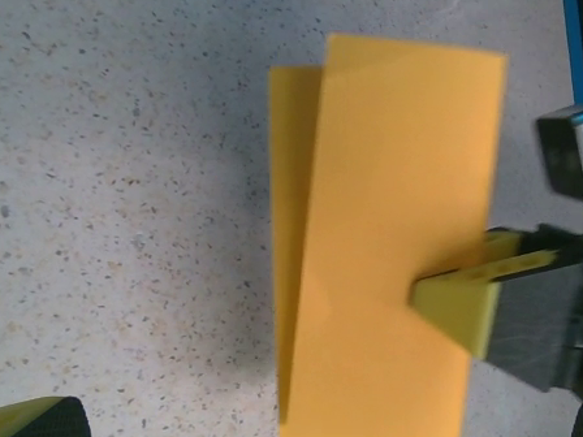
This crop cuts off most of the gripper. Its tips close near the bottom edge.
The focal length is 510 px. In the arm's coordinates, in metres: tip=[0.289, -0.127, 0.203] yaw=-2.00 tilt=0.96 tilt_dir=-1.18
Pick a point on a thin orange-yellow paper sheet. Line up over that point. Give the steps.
Thin orange-yellow paper sheet: at (383, 137)
Spot straight below the gripper: (39, 361)
Gap right in the picture ≈ 0.092 m
Gap up in the picture ≈ 0.097 m
Picture right, in the arm's axes = (cos(yaw), sin(yaw)) = (cos(-2.00), sin(-2.00)) = (-0.416, -0.909)
Picture up, in the arm's axes = (-sin(yaw), cos(yaw)) = (0.909, -0.416)
Move = gap right · picture right + gap up · picture up = 0.092 · (-0.416, -0.909) + 0.097 · (0.909, -0.416) = (0.050, -0.124) m
Goal = tip + move = (0.289, -0.127) + (0.050, -0.124) = (0.339, -0.251) m
Length of the move = √(0.050² + (-0.124)²) = 0.134 m
Lined up before moving (within 0.02 m)? 0.134 ≥ 0.02, so no
